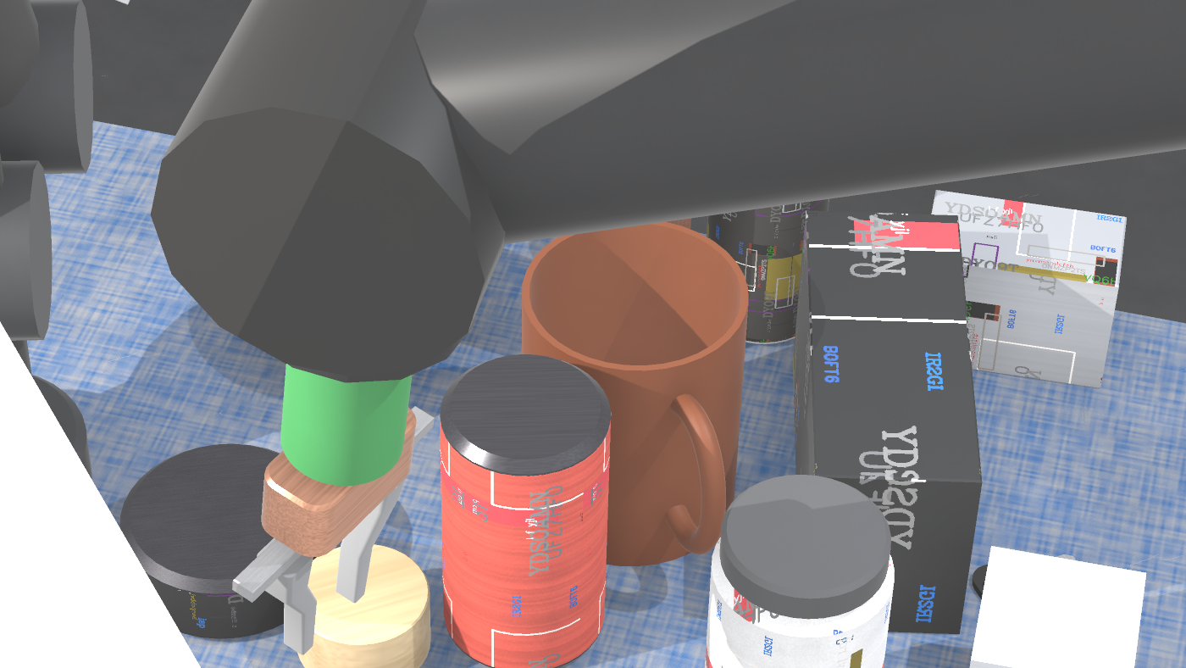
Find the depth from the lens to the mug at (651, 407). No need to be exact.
I'd estimate 1.2 m.

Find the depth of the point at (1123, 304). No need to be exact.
I'd estimate 2.8 m.

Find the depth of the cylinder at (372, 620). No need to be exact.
I'd estimate 1.2 m.

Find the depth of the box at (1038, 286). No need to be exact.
I'd estimate 1.4 m.

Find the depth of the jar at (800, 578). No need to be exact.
I'd estimate 1.1 m.

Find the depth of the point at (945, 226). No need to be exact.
I'd estimate 1.3 m.

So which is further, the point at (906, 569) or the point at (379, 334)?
The point at (906, 569) is deeper.

